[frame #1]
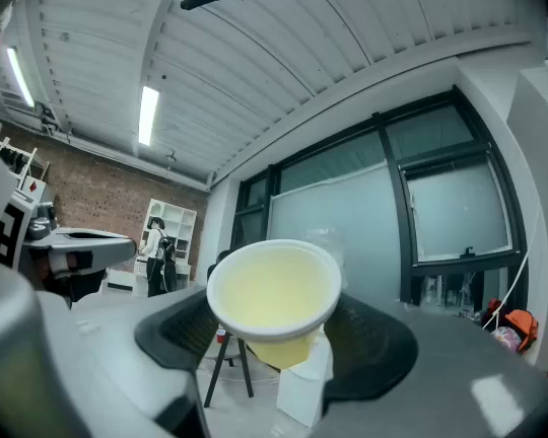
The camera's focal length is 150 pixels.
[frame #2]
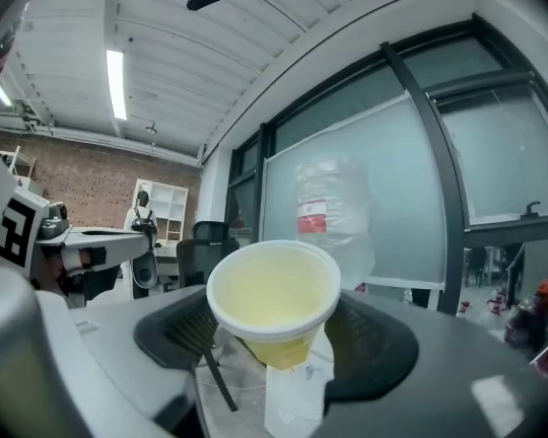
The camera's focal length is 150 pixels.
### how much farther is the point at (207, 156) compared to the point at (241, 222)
around 0.65 m

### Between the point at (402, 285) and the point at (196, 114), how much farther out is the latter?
around 1.27 m

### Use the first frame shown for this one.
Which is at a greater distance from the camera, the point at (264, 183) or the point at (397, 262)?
the point at (264, 183)

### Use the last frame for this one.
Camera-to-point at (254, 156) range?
around 2.28 m

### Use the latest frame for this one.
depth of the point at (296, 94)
around 1.40 m

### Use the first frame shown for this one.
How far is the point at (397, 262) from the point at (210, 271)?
around 1.54 m

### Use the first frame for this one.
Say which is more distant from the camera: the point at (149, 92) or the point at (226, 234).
the point at (226, 234)

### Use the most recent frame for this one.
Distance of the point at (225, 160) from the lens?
around 2.52 m

